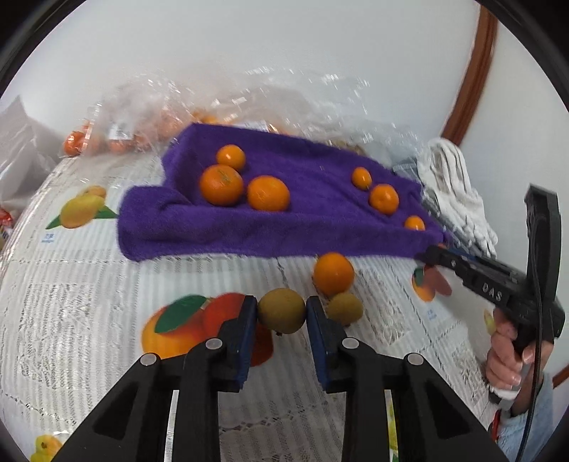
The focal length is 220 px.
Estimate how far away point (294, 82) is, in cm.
31.5
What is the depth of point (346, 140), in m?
0.349
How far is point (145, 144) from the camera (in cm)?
23.0
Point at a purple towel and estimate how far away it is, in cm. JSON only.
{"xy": [166, 230], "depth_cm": 13.0}
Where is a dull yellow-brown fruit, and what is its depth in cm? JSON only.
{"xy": [281, 307], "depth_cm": 10.8}
